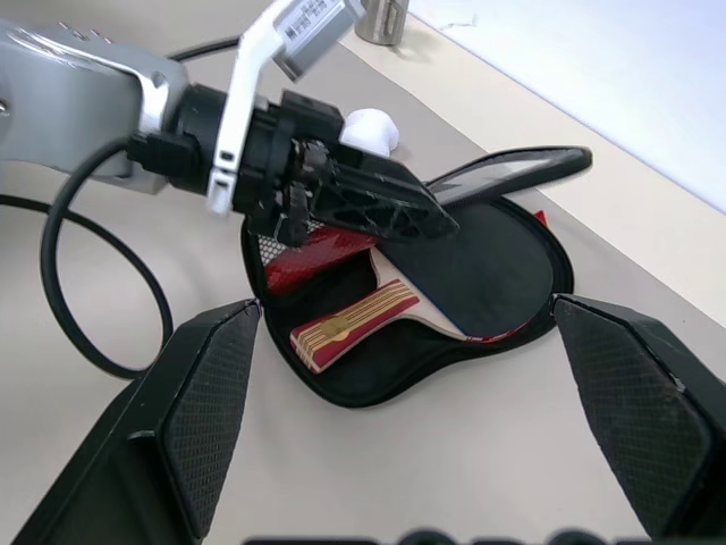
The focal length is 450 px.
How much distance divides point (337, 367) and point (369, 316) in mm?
41

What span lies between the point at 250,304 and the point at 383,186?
0.374 ft

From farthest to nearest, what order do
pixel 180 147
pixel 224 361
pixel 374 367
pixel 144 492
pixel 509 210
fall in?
1. pixel 509 210
2. pixel 374 367
3. pixel 180 147
4. pixel 224 361
5. pixel 144 492

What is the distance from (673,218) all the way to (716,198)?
0.093m

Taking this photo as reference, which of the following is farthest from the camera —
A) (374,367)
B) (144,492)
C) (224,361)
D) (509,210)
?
(509,210)

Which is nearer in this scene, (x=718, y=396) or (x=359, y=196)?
(x=718, y=396)

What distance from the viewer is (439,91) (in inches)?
22.52

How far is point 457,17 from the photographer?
62.7 cm

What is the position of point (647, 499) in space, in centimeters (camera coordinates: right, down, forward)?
(4.7, 3.6, 7.1)

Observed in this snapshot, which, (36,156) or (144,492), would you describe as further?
(36,156)

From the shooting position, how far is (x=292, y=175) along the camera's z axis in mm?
187

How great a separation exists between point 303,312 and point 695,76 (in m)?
0.502

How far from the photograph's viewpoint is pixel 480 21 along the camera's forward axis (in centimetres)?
60.9

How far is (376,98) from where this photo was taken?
52.9 cm

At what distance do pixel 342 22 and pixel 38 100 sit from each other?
0.120 m

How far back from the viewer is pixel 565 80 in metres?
0.571

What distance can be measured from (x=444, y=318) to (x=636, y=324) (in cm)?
25.1

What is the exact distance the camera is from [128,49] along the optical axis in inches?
7.15

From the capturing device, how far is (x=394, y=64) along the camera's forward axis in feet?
1.965

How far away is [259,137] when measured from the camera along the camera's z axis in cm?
18.3

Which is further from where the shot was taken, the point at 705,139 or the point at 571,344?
the point at 705,139

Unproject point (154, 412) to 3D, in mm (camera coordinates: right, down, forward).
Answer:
(-28, 19, 62)

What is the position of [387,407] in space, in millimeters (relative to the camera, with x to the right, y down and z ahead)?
(20, 86, 287)
